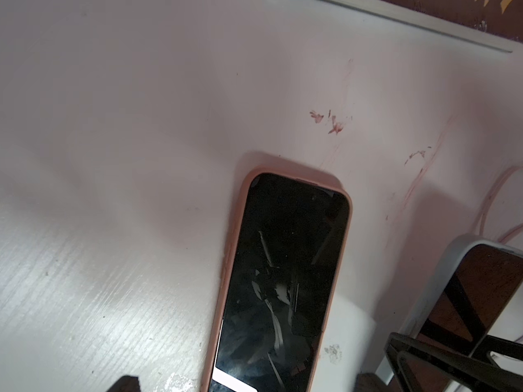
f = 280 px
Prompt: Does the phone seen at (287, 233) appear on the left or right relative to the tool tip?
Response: right

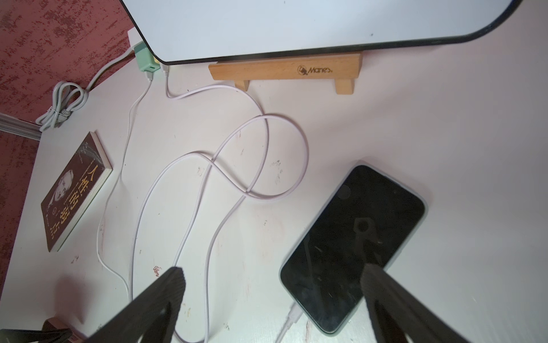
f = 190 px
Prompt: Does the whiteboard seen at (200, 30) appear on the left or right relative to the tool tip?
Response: left

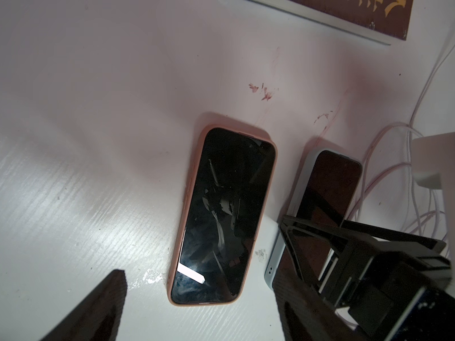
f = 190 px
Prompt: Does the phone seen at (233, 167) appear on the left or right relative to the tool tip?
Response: right

